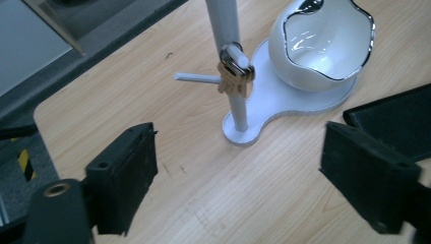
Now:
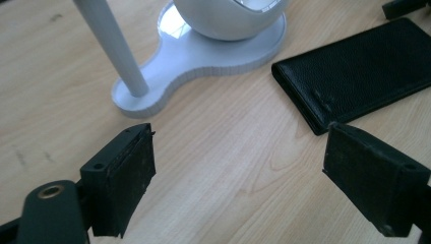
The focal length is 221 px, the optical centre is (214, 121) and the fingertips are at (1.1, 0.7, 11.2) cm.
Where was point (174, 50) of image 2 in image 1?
[265, 94]
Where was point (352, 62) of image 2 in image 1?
[415, 113]
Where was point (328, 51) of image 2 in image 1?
[394, 101]
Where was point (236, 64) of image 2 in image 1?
[314, 109]
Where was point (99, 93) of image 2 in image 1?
[209, 123]
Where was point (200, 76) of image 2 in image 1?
[285, 115]
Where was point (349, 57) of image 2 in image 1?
[412, 108]
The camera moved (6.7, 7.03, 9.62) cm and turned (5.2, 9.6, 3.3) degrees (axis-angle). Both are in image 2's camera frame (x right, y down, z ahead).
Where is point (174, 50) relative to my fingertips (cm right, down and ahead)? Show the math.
Same point in image 1: (265, 94)
Lens distortion: small
Corrected for the turn = (265, 94) rotated by (-5.2, -9.6, -3.3) degrees = (226, 113)
Parallax in y = 113 - 50 = 63 px
Pixels from centre = 113 - 121 = -8 px
Depth = (focal length · move down - pixels from centre · move ahead) / parallax = (221 · 7.03 - (-8) · 9.62) / 63 = (1553.63 - (-76.96)) / 63 = 1630.59 / 63 = 25.9 cm
Right of the camera = (x - centre x) · depth / focal length = (174 - 214) · 25.9 / 221 = -4.7 cm
Down from the camera = (y - centre y) · depth / focal length = (50 - 121) · 25.9 / 221 = -8.3 cm
Offset = (right, down, depth) - fingertips = (-4.7, -8.3, 25.9) - (1.1, 0.7, 11.2) = (-5.8, -9.0, 14.7) cm
Would the fingertips close on that exact spot? no
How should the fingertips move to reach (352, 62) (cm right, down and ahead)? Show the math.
Same point in image 1: (415, 113)
Lens distortion: small
Corrected for the turn = (415, 113) rotated by (-5.2, -9.6, -3.3) degrees = (355, 124)
Parallax in y = 124 - 62 = 62 px
Pixels from centre = 124 - 121 = 3 px
Depth = (focal length · move down - pixels from centre · move ahead) / parallax = (221 · 7.03 - 3 · 9.62) / 62 = (1553.63 - 28.86) / 62 = 1524.77 / 62 = 24.6 cm
Right of the camera = (x - centre x) · depth / focal length = (352 - 214) · 24.6 / 221 = 15.4 cm
Down from the camera = (y - centre y) · depth / focal length = (62 - 121) · 24.6 / 221 = -6.6 cm
Offset = (right, down, depth) - fingertips = (15.4, -6.6, 24.6) - (1.1, 0.7, 11.2) = (14.3, -7.3, 13.4) cm
Would the fingertips close on that exact spot? no
